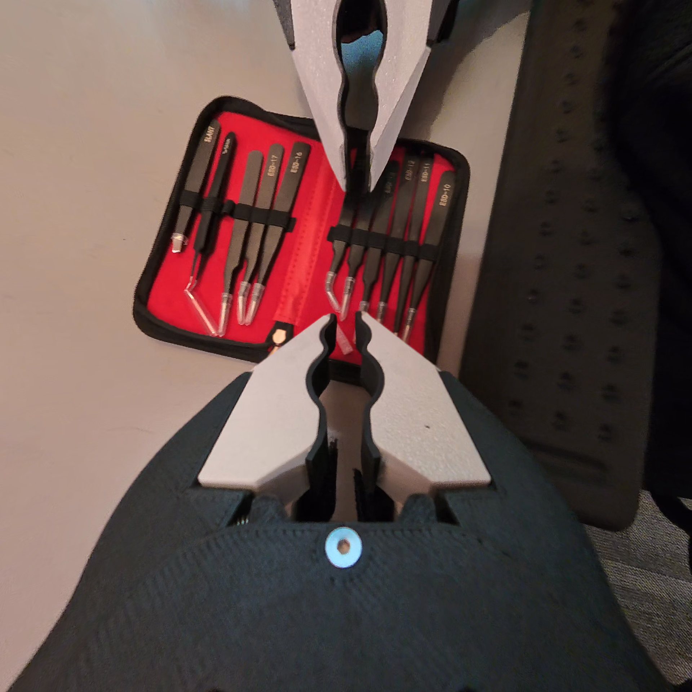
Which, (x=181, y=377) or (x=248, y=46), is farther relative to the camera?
(x=248, y=46)

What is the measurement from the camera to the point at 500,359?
163mm

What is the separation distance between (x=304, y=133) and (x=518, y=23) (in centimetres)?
18.9

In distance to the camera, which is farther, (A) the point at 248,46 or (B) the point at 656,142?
(A) the point at 248,46

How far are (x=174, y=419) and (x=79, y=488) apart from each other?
63mm

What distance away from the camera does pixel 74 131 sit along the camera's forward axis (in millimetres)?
204

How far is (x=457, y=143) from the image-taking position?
0.204m

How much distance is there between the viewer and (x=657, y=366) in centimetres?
20.8

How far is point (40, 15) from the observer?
0.219 metres

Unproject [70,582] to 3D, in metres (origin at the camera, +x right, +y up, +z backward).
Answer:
(-0.151, -0.129, -0.159)

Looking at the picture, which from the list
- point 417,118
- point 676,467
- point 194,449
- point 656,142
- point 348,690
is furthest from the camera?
point 676,467

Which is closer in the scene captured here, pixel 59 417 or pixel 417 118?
pixel 59 417

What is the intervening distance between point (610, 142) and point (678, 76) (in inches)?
1.84

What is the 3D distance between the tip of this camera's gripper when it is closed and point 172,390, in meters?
0.116

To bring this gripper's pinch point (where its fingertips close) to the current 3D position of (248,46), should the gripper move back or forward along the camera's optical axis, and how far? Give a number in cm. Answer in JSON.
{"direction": "forward", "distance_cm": 6.4}

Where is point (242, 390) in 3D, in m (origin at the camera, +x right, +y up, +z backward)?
(-0.031, -0.013, -0.087)

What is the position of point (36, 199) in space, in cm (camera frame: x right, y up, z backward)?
(-20.8, 9.9, -19.5)

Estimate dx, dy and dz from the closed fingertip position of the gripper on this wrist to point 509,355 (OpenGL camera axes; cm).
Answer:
(9.1, -2.1, -1.1)

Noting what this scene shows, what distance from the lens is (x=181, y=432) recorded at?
0.075m

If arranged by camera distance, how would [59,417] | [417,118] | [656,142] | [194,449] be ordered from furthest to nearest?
[417,118], [59,417], [656,142], [194,449]

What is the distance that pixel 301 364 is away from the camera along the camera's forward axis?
0.098 metres

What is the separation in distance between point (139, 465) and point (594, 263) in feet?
0.951

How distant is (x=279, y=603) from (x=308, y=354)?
7.0cm

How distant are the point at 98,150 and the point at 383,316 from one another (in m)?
0.229

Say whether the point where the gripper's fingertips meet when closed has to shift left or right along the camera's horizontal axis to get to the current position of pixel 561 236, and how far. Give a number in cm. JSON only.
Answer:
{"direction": "right", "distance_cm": 12.8}

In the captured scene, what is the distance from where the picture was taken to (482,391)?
0.162 metres

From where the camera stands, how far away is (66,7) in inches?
8.67
